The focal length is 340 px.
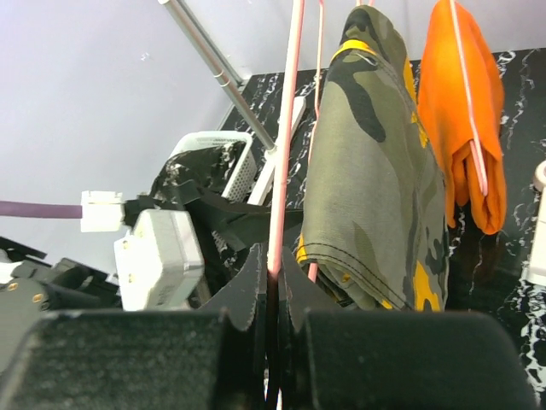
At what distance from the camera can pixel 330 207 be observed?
0.645 feet

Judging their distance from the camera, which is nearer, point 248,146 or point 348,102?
point 348,102

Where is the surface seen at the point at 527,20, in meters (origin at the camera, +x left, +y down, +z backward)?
(-0.478, -0.359, -0.630)

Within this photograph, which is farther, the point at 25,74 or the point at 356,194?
the point at 25,74

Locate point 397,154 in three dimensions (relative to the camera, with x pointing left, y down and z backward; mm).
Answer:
(-92, -41, -251)

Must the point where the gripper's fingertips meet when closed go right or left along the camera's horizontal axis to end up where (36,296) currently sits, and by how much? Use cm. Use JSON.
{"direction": "left", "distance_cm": 12.9}

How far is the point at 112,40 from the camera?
0.834m

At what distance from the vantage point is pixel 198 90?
106.5 centimetres

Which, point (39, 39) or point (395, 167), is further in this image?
point (39, 39)

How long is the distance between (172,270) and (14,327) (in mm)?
94

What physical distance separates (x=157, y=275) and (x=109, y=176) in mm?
844

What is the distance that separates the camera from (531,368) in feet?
1.438

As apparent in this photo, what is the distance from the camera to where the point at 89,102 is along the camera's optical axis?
82.0 cm

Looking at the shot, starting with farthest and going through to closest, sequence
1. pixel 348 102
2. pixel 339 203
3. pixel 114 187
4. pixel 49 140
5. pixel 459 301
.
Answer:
pixel 114 187
pixel 49 140
pixel 459 301
pixel 348 102
pixel 339 203

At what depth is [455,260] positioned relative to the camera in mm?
546

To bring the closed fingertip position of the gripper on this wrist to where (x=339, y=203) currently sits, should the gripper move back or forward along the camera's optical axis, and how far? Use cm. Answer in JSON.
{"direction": "forward", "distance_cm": 5.0}

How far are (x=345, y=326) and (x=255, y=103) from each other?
3.468 feet

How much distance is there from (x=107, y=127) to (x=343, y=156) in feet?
2.722

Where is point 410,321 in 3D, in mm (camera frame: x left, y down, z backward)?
(-13, 11, -33)

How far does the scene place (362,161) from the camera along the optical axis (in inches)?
8.65

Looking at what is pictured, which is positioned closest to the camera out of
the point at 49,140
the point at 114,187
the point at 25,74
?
the point at 25,74

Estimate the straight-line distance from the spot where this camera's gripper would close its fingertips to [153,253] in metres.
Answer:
0.057

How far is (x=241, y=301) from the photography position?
84mm

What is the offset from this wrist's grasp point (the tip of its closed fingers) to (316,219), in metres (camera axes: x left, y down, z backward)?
(-0.025, -0.013, -0.044)

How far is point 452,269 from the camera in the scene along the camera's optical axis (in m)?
0.541

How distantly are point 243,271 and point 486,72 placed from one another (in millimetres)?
466

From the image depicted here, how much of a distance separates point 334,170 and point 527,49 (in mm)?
730
